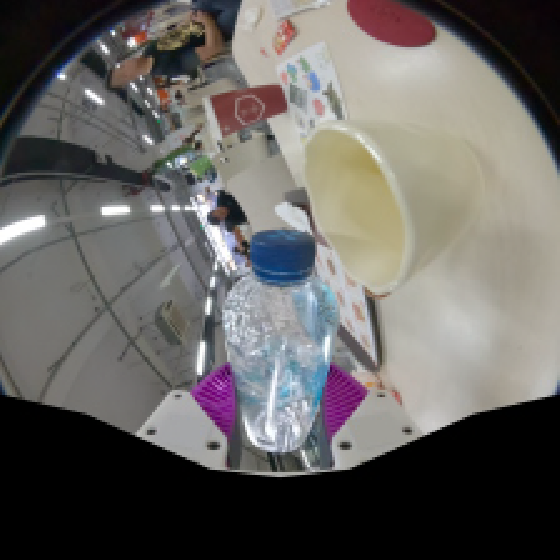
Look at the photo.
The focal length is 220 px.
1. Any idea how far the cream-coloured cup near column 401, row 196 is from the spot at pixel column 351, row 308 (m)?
~0.429 m
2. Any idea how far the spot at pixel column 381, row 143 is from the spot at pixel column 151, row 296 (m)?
~5.654 m
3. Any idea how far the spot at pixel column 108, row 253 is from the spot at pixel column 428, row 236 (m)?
~5.101 m
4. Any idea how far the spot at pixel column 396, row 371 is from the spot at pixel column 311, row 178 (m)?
~0.403 m
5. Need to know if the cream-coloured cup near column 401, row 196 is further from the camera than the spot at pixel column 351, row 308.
no
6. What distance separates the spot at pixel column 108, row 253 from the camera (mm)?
~3515 mm
